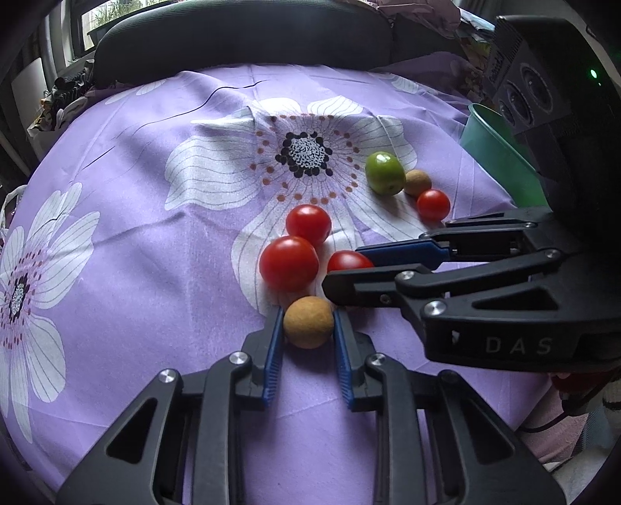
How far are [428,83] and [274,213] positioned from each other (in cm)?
63.2

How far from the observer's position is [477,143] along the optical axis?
0.637 feet

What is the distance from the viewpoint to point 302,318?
10.3 centimetres

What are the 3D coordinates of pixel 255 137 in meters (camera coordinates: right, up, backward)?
(-0.046, 0.095, -0.173)

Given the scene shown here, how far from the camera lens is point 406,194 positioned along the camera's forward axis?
196 millimetres

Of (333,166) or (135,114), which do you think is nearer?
(333,166)

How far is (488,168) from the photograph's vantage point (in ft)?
0.618

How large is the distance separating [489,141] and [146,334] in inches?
12.35

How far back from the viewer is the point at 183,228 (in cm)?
11.3

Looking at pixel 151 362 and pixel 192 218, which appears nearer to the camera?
pixel 151 362

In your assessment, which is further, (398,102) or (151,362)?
(398,102)

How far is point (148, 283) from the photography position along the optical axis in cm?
9.9

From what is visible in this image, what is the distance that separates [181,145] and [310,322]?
0.524ft

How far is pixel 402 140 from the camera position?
8.33 inches

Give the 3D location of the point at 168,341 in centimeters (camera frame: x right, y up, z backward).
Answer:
(-6.2, -3.8, -8.5)

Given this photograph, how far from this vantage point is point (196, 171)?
139 millimetres

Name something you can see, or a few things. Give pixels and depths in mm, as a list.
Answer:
- green cup (500,155): 166 mm
- purple flowered cloth (155,241): 111 mm
- small tan round fruit (308,322): 102 mm

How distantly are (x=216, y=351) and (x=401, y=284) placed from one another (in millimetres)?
79
